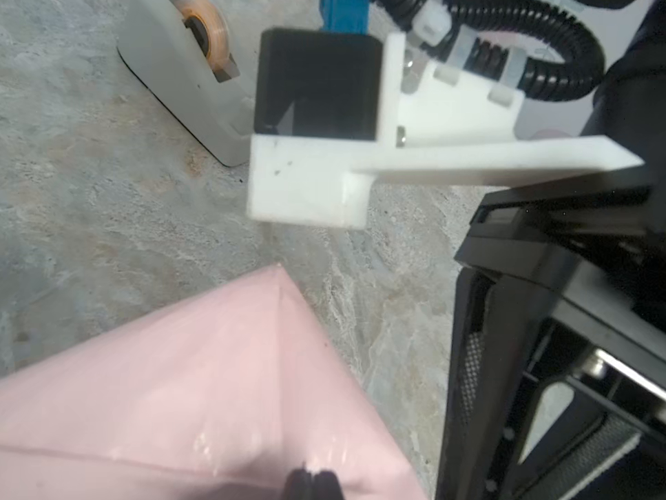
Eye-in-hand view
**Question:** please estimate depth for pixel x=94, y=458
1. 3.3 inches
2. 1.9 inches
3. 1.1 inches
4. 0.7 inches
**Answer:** 1. 3.3 inches

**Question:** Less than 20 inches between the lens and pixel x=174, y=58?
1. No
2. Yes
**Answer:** 2. Yes

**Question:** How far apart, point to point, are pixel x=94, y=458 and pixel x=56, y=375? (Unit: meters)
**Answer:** 0.017 meters

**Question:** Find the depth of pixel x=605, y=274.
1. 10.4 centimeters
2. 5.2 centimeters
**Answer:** 1. 10.4 centimeters

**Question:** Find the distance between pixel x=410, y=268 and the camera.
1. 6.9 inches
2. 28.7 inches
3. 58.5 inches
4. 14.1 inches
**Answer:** 4. 14.1 inches

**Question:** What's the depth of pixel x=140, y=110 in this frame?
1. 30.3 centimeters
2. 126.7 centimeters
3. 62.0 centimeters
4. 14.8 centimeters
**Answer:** 1. 30.3 centimeters

